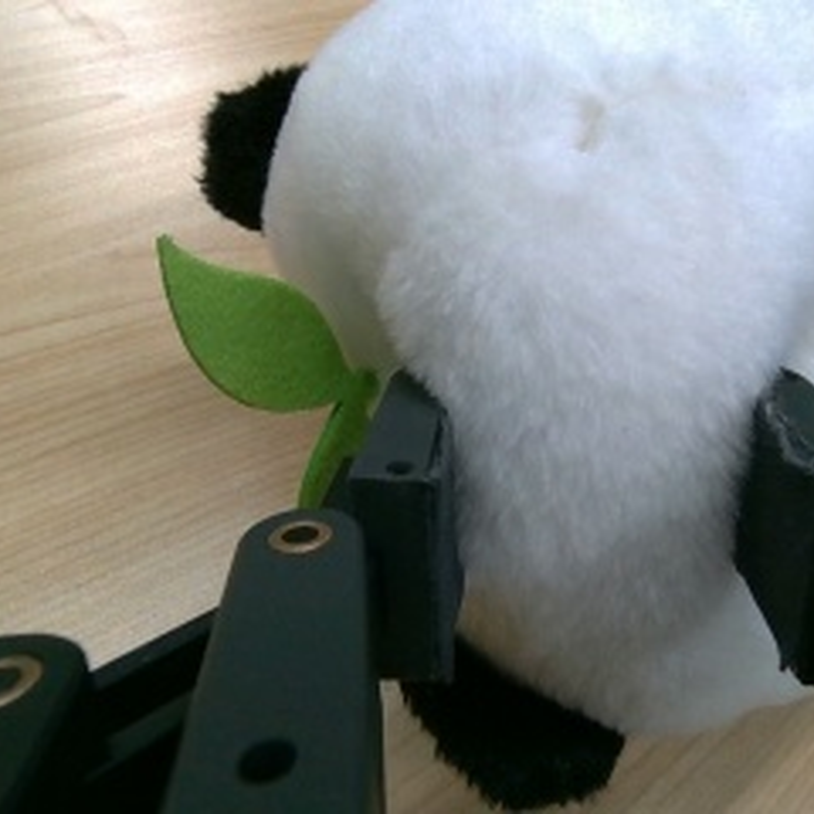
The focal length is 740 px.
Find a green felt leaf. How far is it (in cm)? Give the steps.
Pixel: (262, 344)
Endpoints: (170, 306), (350, 376)
Size in pixels = sqrt((350 - 170)^2 + (376 - 306)^2) = 193 px
Physical size ≈ 3.1 cm
Distance from the camera = focal length * physical size / size in pixels = 740 * 3.1 / 193 = 11.9 cm
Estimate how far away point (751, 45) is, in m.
0.106
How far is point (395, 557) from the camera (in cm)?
7.6
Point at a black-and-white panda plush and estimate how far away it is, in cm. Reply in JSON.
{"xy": [605, 205], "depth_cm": 10.0}
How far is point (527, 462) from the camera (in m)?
0.098
